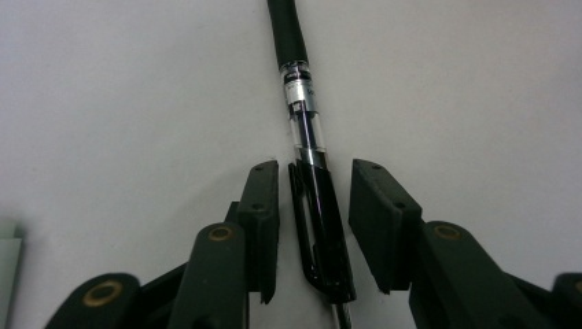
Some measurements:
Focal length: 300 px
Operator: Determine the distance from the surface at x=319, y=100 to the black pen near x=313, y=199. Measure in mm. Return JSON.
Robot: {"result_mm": 49}
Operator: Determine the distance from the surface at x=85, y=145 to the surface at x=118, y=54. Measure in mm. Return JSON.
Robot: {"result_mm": 41}
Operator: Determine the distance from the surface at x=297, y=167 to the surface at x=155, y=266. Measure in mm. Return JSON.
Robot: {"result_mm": 63}
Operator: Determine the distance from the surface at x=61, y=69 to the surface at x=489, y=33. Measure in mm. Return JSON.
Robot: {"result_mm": 184}
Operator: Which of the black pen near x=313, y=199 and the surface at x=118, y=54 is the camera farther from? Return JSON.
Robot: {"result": "surface at x=118, y=54"}
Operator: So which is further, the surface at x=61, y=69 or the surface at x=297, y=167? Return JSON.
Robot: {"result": "surface at x=61, y=69"}
